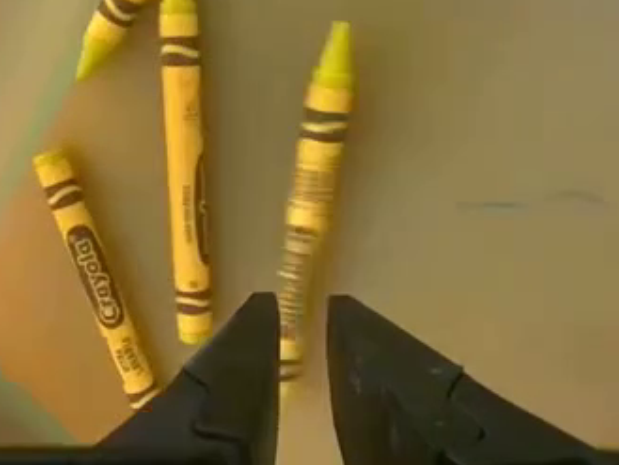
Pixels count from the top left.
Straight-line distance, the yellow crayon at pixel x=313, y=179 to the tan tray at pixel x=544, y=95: 0.05 m.
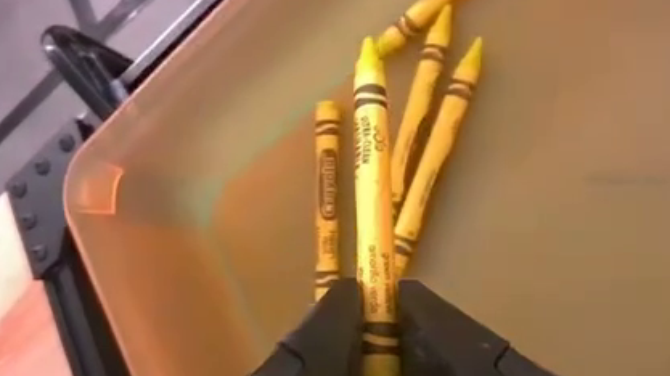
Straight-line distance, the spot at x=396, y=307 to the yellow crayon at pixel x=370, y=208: 0.02 m.
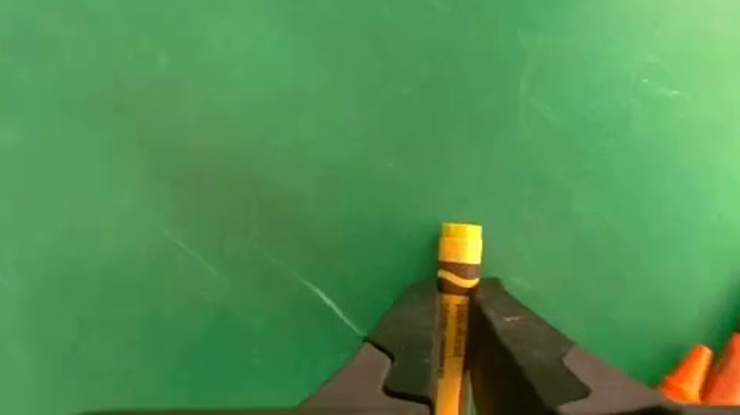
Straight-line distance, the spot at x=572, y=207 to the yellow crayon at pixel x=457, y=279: 0.03 m.
